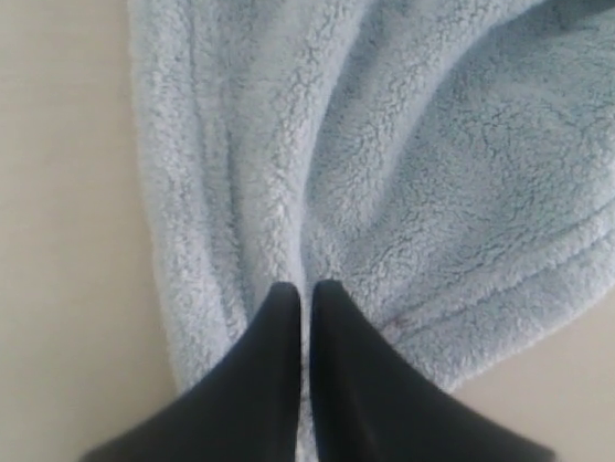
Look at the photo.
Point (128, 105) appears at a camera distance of 0.15 meters.
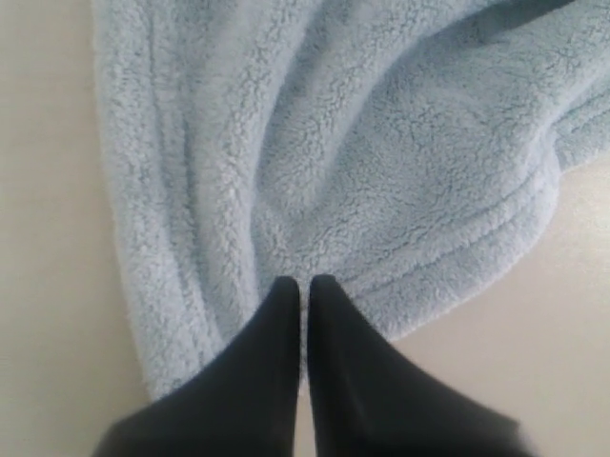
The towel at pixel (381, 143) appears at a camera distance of 0.16 meters.
